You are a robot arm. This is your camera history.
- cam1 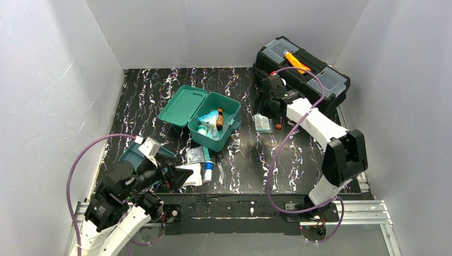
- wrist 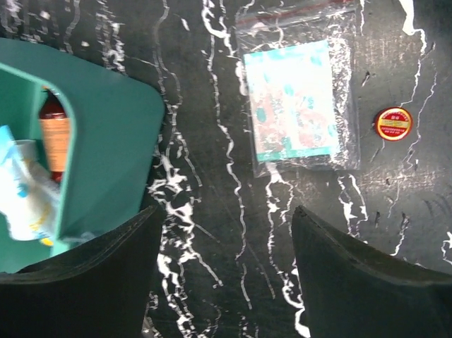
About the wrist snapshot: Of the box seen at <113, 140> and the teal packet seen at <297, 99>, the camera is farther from the teal packet.
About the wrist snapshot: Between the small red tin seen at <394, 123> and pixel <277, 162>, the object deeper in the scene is pixel <277, 162>.
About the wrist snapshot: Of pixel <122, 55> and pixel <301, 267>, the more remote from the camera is pixel <122, 55>.
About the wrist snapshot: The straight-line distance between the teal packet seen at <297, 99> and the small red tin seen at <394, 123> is 76 mm.
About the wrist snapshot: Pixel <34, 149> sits 314 mm from the camera.
